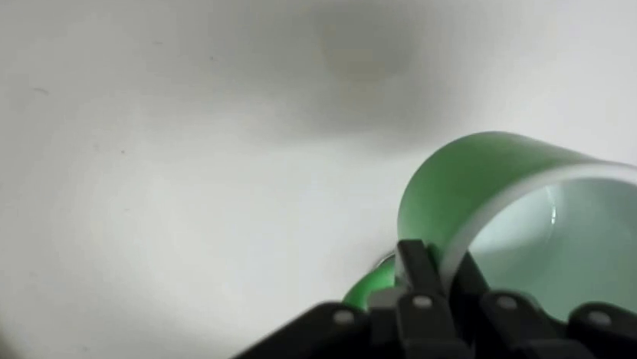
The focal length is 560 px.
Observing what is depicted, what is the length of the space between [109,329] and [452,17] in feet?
0.847

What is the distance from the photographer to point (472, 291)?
134 mm

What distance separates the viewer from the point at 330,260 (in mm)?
363

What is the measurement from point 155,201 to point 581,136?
0.261 m

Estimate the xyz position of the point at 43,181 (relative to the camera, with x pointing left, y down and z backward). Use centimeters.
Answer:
(13.8, 0.1, -28.4)

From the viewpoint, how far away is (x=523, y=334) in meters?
0.111

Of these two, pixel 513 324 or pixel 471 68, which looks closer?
pixel 513 324

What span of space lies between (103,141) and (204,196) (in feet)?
0.209

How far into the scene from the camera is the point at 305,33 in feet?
1.018

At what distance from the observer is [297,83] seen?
1.050ft

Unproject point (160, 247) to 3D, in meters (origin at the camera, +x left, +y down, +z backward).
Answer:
(0.095, 0.041, -0.337)

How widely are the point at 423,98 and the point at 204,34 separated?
0.128 m

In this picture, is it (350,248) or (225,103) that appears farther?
(350,248)

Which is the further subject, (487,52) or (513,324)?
(487,52)

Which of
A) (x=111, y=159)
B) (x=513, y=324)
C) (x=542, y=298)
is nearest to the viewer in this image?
(x=513, y=324)

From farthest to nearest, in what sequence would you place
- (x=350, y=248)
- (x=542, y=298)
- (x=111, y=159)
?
(x=350, y=248) > (x=111, y=159) > (x=542, y=298)

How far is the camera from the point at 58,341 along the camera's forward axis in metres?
0.285

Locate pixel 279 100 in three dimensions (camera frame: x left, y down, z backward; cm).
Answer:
(2.2, -4.5, -32.2)

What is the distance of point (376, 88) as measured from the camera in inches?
12.86

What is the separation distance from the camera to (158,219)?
0.332m

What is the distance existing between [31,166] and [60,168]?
2.0 cm

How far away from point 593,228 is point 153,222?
9.24 inches

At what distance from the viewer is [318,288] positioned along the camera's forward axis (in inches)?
14.51
